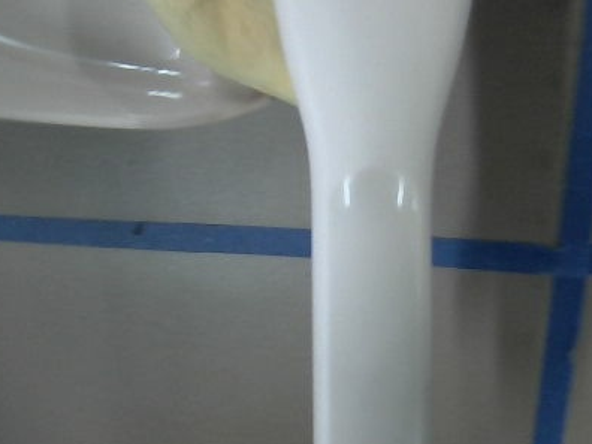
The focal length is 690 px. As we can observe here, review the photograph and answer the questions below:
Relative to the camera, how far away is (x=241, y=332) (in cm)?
24.0

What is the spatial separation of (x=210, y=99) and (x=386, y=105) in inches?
4.02

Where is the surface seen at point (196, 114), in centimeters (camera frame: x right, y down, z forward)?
(-3.0, -3.3, 21.7)

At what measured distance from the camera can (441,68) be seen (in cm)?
12.4

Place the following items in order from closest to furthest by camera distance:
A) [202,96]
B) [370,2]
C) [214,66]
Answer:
[370,2] → [214,66] → [202,96]

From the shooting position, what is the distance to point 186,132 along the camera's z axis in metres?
0.220

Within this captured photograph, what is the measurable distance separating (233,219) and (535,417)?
0.121 m

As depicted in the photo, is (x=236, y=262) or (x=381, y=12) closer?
(x=381, y=12)

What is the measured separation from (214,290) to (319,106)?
0.124 metres

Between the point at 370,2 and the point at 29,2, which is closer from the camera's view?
the point at 370,2

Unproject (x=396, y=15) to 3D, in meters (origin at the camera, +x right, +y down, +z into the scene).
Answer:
(0.017, -0.035, 0.120)

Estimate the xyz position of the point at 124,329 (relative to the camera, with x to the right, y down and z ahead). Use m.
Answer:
(-0.062, 0.039, 0.250)

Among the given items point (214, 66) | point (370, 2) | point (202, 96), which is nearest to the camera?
point (370, 2)

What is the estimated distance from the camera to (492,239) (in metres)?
0.210

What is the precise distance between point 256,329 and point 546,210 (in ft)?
0.338

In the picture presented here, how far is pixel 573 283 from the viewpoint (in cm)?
20.9

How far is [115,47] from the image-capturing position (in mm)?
215

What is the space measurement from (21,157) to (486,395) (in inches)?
6.89

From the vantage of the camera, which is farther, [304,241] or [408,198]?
[304,241]

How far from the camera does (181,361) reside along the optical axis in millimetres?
249

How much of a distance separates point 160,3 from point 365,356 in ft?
0.337

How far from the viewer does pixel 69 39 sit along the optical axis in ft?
0.714

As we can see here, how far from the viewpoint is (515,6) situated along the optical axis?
18.8 cm
